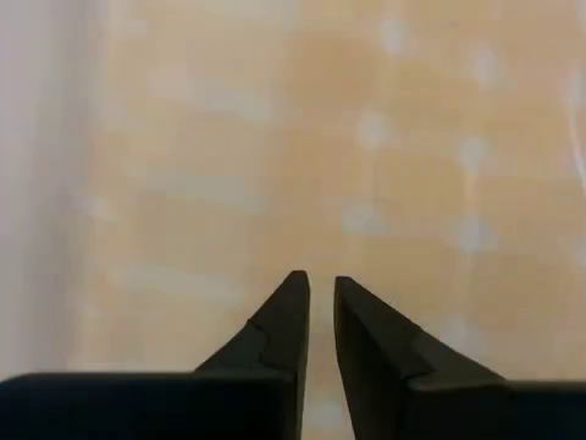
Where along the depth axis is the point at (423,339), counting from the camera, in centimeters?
7
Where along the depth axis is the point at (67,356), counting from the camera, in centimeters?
12
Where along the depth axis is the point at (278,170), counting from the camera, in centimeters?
13
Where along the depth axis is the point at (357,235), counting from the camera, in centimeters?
14
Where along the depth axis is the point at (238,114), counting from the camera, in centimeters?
13
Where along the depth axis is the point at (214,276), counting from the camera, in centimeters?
13
